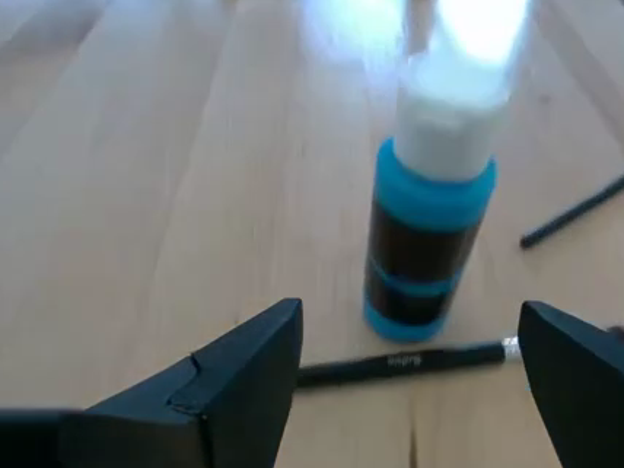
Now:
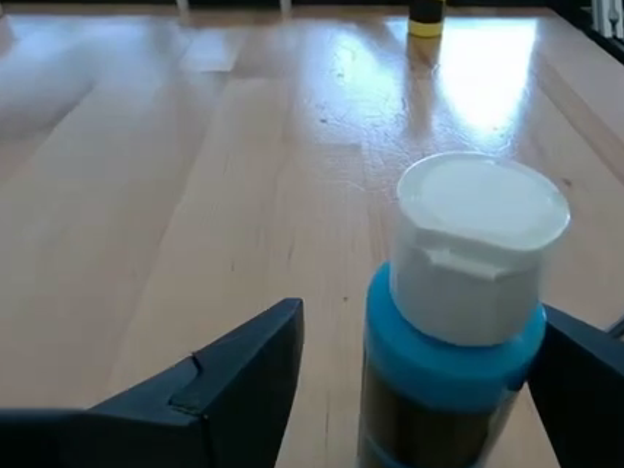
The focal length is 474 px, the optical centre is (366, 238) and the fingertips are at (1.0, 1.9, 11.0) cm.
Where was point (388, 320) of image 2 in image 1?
[387, 172]
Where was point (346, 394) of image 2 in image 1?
[347, 258]
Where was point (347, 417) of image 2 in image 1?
[352, 273]
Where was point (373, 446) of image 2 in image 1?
[377, 269]
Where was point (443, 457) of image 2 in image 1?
[429, 269]
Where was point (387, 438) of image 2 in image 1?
[386, 260]
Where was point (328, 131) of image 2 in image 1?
[334, 48]
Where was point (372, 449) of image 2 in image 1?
[376, 273]
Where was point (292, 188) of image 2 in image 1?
[303, 98]
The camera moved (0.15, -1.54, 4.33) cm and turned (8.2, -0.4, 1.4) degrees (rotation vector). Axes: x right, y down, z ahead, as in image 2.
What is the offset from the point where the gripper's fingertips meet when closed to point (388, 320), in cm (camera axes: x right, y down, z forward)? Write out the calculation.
In image 1: (387, 172)
Lens distortion: small
Corrected for the turn = (387, 172) rotated by (-8.2, 0.4, -1.4) degrees = (389, 240)
Parallax in y = 240 − 320 = -80 px
Pixels from centre = 240 − 238 = 2 px
Depth = (focal length × move down − pixels from centre × move ahead) / parallax = (474 × (-1.54) − 2 × 4.33) / (-80) = (-729.96 − 8.66) / (-80) = -738.62 / (-80) = 9.2 cm
Right of the camera = (x − centre x) × depth / focal length = (388 − 366) × 9.2 / 474 = 0.4 cm
Down from the camera = (y − centre y) × depth / focal length = (320 − 238) × 9.2 / 474 = 1.6 cm
From the fingertips = (right, down, depth) − fingertips = (0.4, 1.6, 9.2) − (1.0, 1.9, 11.0) = (-0.6, -0.3, -1.8) cm
Between the fingers? yes
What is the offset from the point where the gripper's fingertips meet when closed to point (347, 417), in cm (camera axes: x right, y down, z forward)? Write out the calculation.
In image 1: (352, 273)
Lens distortion: small
Corrected for the turn = (352, 273) rotated by (-8.2, 0.4, -1.4) degrees = (357, 343)
Parallax in y = 343 − 417 = -74 px
Pixels from centre = 343 − 238 = 105 px
Depth = (focal length × move down − pixels from centre × move ahead) / parallax = (474 × (-1.54) − 105 × 4.33) / (-74) = (-729.96 − 454.65) / (-74) = -1184.61 / (-74) = 16.0 cm
Right of the camera = (x − centre x) × depth / focal length = (347 − 366) × 16.0 / 474 = -0.6 cm
Down from the camera = (y − centre y) × depth / focal length = (417 − 238) × 16.0 / 474 = 6.0 cm
From the fingertips = (right, down, depth) − fingertips = (-0.6, 6.0, 16.0) − (1.0, 1.9, 11.0) = (-1.6, 4.1, 5.0) cm
Between the fingers? no
